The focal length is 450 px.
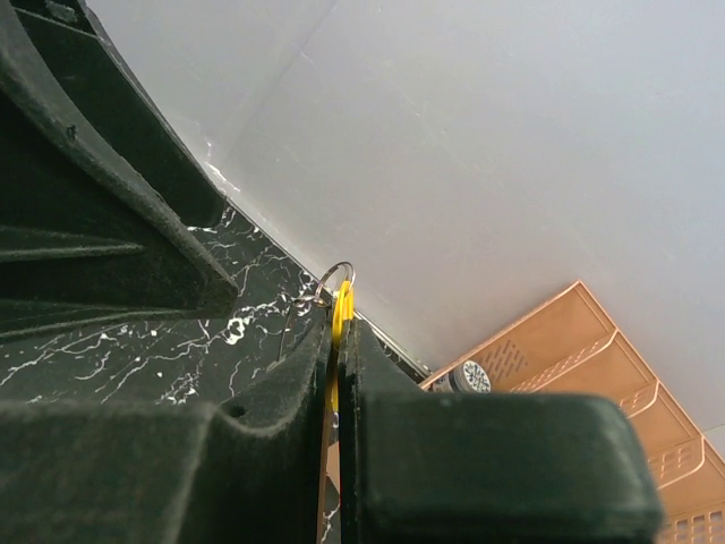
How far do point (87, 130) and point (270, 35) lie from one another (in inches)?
22.60

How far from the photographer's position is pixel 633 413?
51.8 cm

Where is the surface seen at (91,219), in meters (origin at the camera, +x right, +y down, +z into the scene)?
(-0.063, -0.013, 0.102)

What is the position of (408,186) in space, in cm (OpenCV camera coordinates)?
(6.3, -12.6, 62.8)

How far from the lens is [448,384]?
681 mm

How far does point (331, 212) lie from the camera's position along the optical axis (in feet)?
2.22

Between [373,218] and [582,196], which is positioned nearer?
[582,196]

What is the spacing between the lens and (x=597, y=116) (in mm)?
522

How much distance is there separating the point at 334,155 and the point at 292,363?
56.7 cm

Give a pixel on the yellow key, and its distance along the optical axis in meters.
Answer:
(338,312), 0.138 meters

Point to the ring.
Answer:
[338,273]

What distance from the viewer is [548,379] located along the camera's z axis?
56.5 centimetres

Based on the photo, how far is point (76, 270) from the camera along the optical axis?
10.8cm

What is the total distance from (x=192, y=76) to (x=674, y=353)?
78.6 cm

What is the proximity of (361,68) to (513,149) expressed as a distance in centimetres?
22.1

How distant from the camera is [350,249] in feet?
2.29

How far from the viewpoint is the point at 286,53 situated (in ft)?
1.94

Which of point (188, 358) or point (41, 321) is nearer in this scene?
point (41, 321)

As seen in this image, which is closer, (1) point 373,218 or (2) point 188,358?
(2) point 188,358
